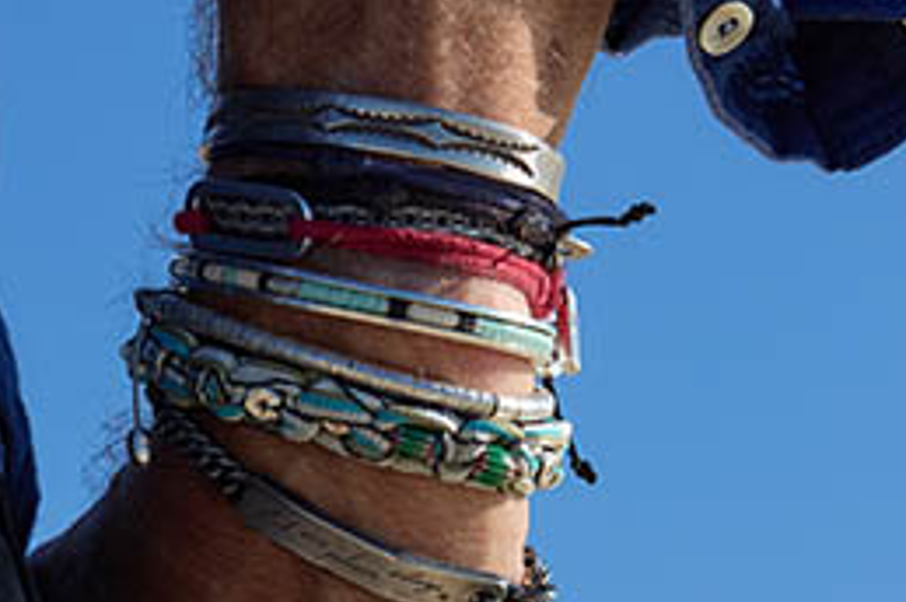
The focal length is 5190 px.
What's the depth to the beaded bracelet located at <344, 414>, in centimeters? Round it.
86 cm.
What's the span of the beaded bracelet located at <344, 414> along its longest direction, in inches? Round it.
3 in.
